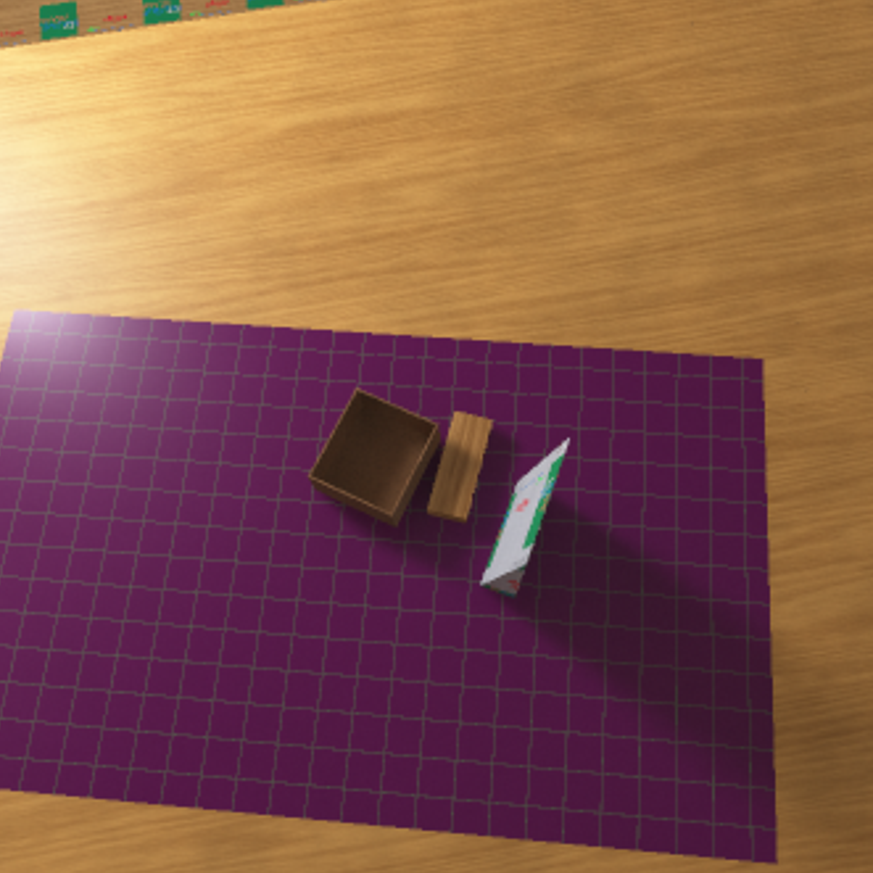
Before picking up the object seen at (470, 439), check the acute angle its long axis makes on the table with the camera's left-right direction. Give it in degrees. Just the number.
75
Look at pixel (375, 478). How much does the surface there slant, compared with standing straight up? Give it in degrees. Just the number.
90
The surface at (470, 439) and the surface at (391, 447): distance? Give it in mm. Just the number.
64
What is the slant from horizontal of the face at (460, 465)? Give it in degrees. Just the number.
0
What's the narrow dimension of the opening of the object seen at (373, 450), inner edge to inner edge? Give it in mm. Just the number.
67
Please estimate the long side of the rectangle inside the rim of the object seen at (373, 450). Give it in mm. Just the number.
75
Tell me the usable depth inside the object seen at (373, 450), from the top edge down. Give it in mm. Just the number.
35
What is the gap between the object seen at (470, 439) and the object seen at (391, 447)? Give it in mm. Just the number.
6
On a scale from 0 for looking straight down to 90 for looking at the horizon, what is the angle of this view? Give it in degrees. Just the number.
20
